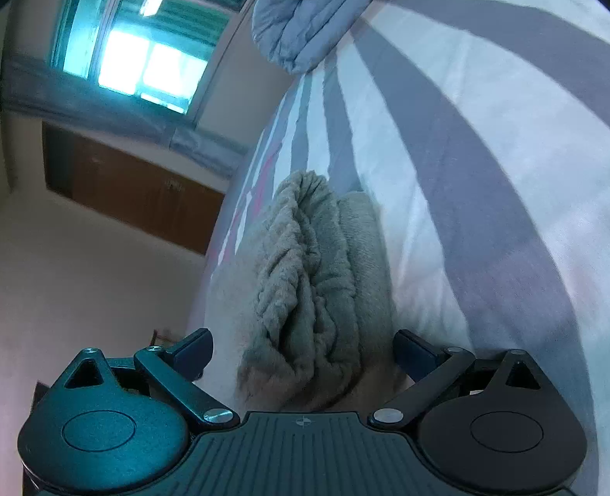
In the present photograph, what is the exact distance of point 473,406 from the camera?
2.04 inches

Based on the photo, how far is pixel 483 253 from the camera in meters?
0.131

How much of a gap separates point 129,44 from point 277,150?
65.38 inches

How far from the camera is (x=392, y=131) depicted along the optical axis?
26.5 centimetres

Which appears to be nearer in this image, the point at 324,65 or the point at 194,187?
the point at 324,65

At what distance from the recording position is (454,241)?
15.3 centimetres

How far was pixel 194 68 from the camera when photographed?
1.499 metres

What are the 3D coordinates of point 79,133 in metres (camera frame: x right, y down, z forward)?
(-1.708, -0.896, 1.570)

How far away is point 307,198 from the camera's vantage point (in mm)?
181

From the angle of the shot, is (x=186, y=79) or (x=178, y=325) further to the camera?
(x=178, y=325)

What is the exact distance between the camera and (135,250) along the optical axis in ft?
7.184

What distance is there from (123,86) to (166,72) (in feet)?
1.204

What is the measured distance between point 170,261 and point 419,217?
2529mm

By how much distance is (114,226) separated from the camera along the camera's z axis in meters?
2.152

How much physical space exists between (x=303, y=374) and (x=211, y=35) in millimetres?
1912

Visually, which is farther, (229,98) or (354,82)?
(229,98)

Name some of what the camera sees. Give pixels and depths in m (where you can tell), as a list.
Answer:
- gathered waistband [307,274]
- window [148,68]
- jacket [299,29]: 0.656 m

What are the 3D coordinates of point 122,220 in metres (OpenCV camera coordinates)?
(-1.632, -0.261, 2.215)
